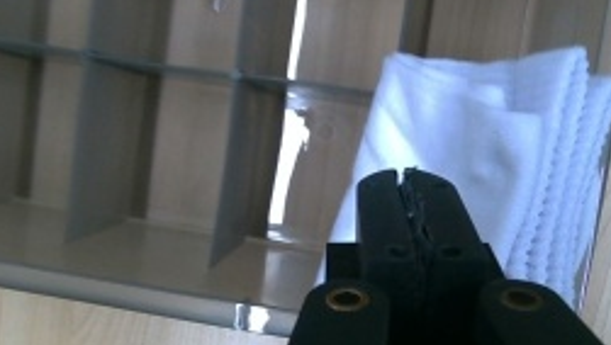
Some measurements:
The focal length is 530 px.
Point (271, 188) is how far from the camera? Reply in plain English.
=> The depth is 0.244 meters.
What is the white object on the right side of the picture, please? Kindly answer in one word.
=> Cloth
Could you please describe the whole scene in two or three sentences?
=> A translucent grayish container divided into several compartments sits on a light wood-grain surface. A folded white cloth with a scalloped-looking edge lies in its right side, while the compartments to the left look mostly empty. The black jaws of a gripper reach in from the bottom of the picture, in front of the cloth.
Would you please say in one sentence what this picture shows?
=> The picture shows a black gripper in front of a folded white cloth in a translucent, divided container on a wood-grain surface.
Point (198, 304) closer than the bin at (132, 246)? Yes or no?
=> Yes
